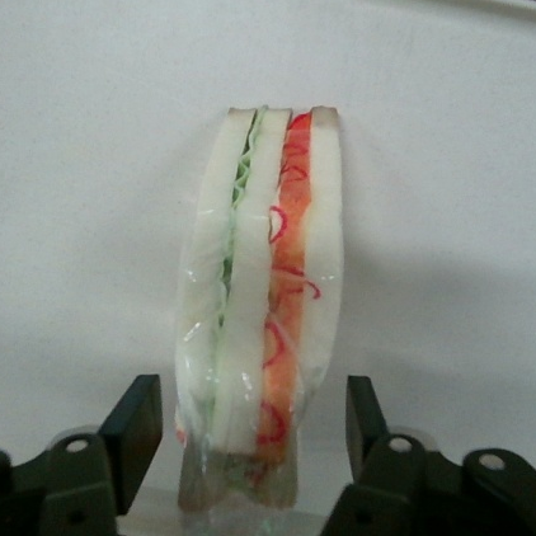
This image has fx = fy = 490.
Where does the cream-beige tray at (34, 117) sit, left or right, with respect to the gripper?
Pretty sure it's left.
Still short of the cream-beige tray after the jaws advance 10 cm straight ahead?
no
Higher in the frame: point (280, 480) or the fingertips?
In the frame, the fingertips appear higher than point (280, 480).
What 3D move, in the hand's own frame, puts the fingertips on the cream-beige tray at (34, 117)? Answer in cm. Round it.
Measured from the fingertips in the tool frame, the cream-beige tray at (34, 117) lies 10 cm left, 9 cm up and 6 cm forward.
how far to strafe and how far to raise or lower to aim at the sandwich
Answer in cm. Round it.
The offset is 0 cm right and 3 cm up.
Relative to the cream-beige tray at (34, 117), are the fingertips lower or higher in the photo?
In the photo, the fingertips appear lower than the cream-beige tray at (34, 117).
